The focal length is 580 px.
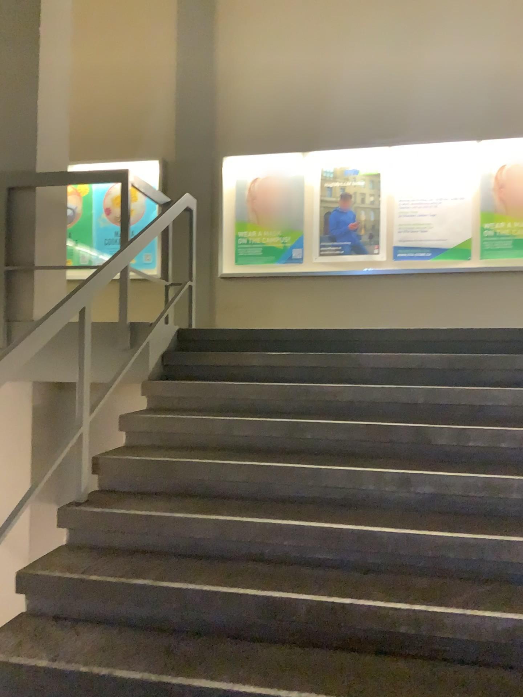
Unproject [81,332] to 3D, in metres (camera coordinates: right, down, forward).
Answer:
(-1.01, -0.05, 3.29)

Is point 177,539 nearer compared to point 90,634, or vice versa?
point 90,634

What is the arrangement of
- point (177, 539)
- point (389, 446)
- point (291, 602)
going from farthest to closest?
point (389, 446), point (177, 539), point (291, 602)

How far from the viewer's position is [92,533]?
7.81ft

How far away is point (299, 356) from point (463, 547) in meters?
1.54

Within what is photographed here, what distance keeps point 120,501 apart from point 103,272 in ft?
3.48

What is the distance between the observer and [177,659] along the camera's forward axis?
71.1 inches

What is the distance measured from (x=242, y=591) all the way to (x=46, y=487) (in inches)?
76.6

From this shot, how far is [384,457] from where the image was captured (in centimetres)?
261

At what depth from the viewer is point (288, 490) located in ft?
8.20

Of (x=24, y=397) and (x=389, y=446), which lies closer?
(x=389, y=446)

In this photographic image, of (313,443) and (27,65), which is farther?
(27,65)

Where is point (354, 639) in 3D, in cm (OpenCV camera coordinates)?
(31, 98, 191)

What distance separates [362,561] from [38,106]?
10.6 ft

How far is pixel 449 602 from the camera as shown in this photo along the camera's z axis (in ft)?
6.41

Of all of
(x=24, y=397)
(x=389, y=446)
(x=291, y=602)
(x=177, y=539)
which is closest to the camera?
(x=291, y=602)

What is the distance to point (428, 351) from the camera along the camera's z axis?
3.39 m

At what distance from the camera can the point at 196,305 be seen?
4078 millimetres

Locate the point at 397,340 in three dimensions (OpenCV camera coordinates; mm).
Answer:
(851, -3, 3602)

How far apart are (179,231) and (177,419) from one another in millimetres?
1438

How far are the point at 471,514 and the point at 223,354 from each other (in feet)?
5.87

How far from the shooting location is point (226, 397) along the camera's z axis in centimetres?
318

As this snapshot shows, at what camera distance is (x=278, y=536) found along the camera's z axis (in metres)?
2.28
